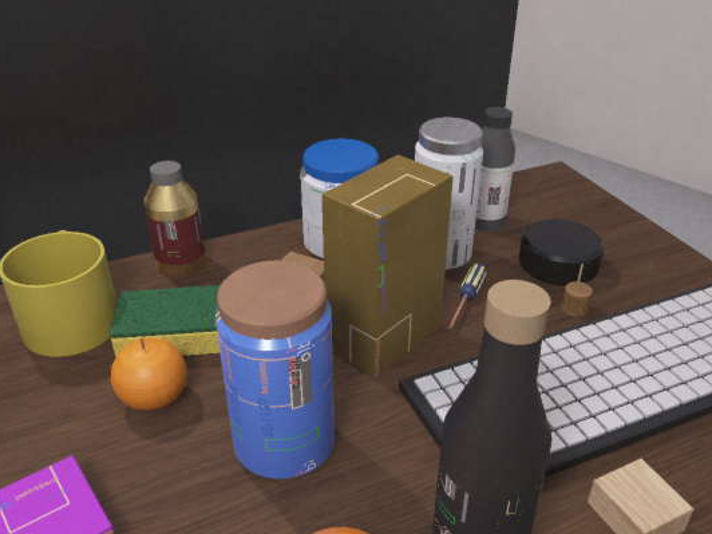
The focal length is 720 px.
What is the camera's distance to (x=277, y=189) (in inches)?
39.85

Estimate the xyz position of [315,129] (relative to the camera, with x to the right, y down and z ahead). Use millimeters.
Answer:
(-56, -188, 987)

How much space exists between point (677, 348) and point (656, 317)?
4.5cm

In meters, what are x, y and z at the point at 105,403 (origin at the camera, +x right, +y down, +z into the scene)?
(-0.212, 0.115, 0.609)

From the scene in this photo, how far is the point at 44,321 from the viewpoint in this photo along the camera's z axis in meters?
0.635

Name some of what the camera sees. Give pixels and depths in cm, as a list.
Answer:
- box (386, 260): 57.2 cm
- cylinder (577, 299): 69.5 cm
- sponge (167, 319): 65.1 cm
- bottle (493, 454): 37.4 cm

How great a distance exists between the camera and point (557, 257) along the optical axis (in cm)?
73.1

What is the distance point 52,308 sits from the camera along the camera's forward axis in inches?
24.71

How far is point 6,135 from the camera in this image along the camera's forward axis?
82.7 cm

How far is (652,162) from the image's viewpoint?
8.957ft

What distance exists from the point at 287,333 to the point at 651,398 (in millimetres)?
323

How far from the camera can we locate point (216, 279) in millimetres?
758

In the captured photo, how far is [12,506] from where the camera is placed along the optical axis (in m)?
0.488
